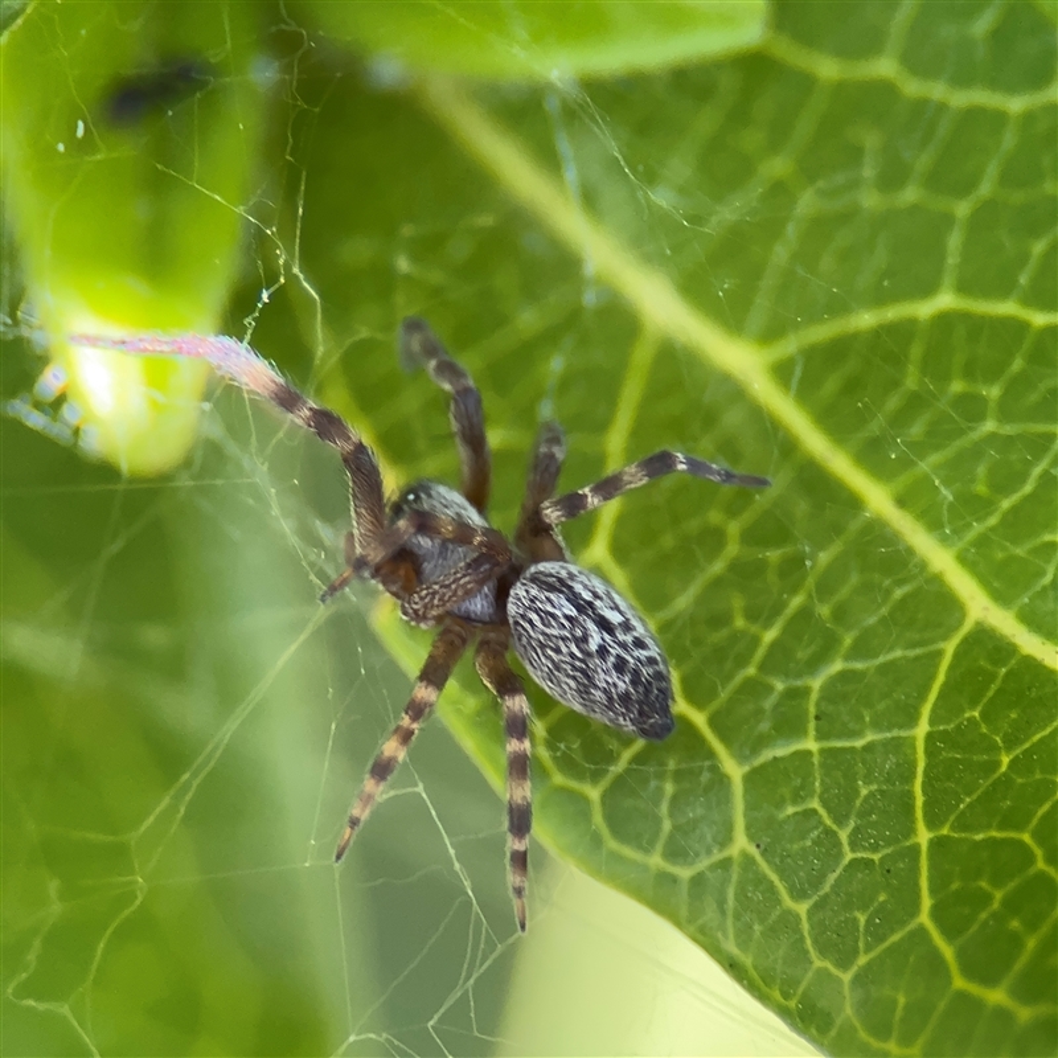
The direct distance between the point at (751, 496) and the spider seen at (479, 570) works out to 0.2in.
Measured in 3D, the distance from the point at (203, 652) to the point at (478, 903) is 0.3in.
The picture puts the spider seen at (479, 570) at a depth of 0.9in.
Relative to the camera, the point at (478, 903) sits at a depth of 0.9in.
